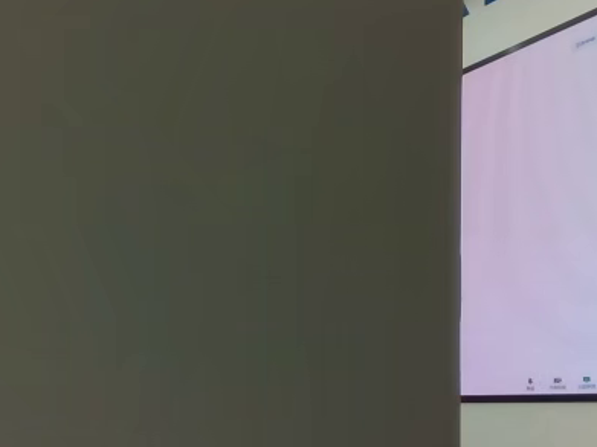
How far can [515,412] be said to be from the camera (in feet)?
19.818

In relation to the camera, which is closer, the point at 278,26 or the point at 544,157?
the point at 278,26

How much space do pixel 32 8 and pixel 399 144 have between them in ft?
0.773

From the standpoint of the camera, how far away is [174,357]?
488mm

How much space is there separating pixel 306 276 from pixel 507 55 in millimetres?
5682

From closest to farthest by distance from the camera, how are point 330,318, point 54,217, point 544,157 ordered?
point 54,217 → point 330,318 → point 544,157

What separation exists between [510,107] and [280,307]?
565.5 cm

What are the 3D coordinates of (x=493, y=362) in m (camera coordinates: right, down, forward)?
(1.307, 0.932, 6.340)

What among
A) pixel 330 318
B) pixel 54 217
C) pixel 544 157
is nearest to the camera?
pixel 54 217

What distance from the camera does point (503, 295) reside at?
6196 millimetres

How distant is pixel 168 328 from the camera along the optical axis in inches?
19.26

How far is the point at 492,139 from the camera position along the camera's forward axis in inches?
240.47

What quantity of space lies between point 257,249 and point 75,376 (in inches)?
4.88

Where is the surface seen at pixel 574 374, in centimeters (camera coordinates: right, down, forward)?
(168.8, 92.5, 583.5)

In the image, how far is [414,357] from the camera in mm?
564

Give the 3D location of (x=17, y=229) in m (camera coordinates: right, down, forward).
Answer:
(-0.140, 0.003, 0.456)

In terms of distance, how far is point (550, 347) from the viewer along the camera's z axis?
5.943 meters

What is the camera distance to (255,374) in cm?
51.1

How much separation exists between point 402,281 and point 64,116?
0.740 ft

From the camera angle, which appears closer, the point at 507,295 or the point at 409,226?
the point at 409,226

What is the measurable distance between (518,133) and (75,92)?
568.0cm

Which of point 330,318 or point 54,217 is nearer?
point 54,217

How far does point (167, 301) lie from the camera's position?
49.1 cm
